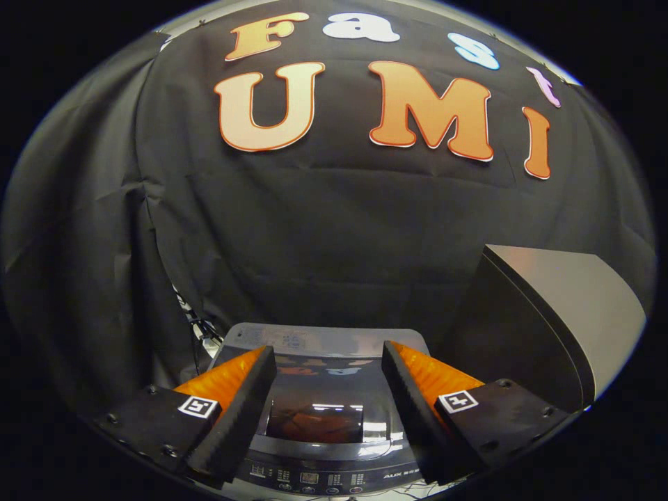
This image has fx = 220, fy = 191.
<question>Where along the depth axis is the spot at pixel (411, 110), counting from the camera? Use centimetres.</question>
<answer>About 44.5 cm.</answer>
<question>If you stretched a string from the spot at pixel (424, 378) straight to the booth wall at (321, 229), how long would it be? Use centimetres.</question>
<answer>About 55.7 cm.</answer>
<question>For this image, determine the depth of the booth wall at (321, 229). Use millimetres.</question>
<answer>About 622 mm.</answer>
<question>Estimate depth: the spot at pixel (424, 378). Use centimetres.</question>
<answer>About 8.9 cm.</answer>
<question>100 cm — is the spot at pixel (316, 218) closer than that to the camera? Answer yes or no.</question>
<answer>Yes.</answer>
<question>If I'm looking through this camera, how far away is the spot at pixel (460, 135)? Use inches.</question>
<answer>About 18.1 in.</answer>
